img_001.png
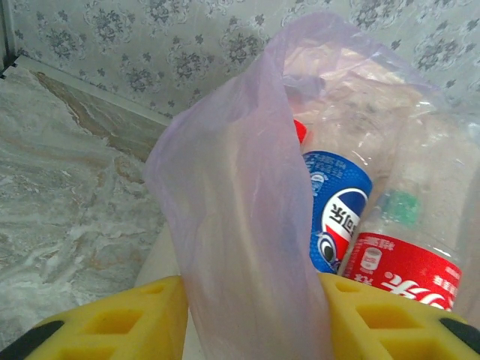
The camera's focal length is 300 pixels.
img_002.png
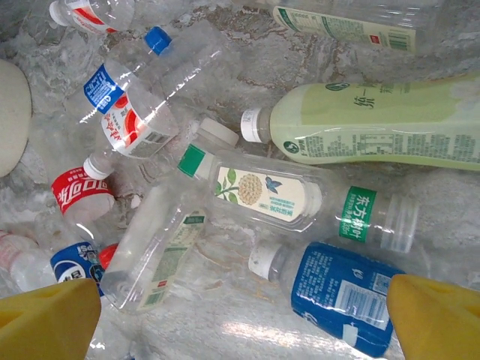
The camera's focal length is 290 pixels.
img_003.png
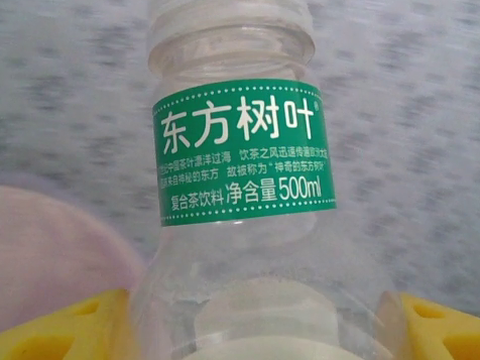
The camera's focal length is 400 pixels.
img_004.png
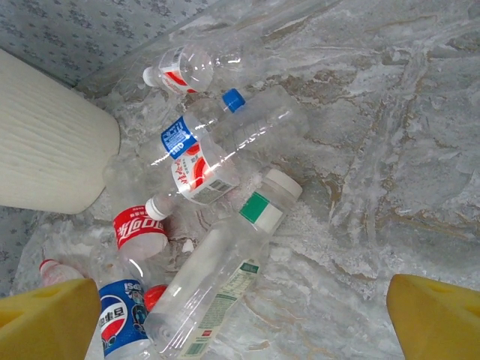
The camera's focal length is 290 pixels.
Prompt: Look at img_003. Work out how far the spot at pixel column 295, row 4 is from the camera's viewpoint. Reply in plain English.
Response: Looking through the camera, the spot at pixel column 295, row 4 is about 9.0 cm away.

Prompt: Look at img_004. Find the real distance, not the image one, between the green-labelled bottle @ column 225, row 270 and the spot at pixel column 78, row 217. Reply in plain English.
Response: Measured in 3D, the distance from the green-labelled bottle @ column 225, row 270 to the spot at pixel column 78, row 217 is 42.5 cm.

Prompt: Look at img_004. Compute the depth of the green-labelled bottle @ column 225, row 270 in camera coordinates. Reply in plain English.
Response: The z-distance from the camera to the green-labelled bottle @ column 225, row 270 is 26.5 cm.

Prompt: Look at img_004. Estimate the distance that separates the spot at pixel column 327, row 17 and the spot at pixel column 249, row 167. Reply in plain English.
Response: The 3D distance between the spot at pixel column 327, row 17 and the spot at pixel column 249, row 167 comes to 21.7 cm.

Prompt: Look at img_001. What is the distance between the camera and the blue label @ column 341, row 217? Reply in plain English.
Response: The picture puts the blue label @ column 341, row 217 at a depth of 19.0 cm.

